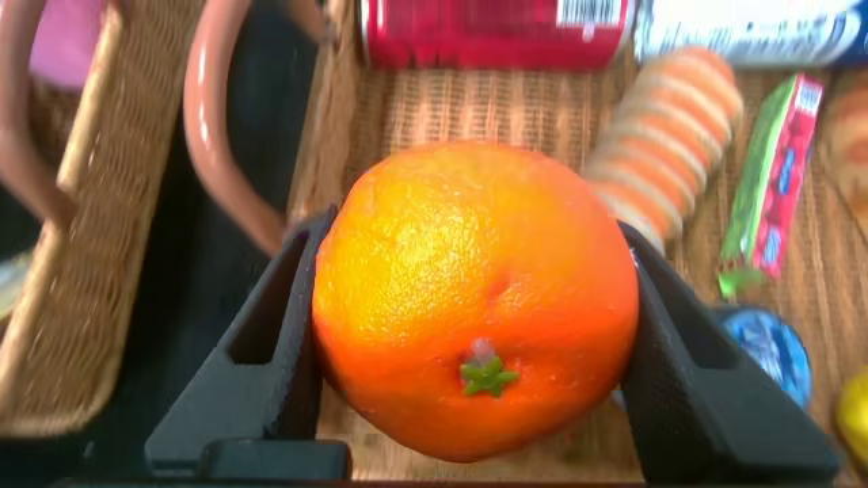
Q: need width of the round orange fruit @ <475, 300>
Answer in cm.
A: 7 cm
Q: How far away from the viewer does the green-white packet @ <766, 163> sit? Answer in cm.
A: 24 cm
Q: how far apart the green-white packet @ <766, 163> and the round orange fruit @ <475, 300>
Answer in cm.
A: 25 cm
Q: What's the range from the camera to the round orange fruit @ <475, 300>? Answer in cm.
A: 8 cm
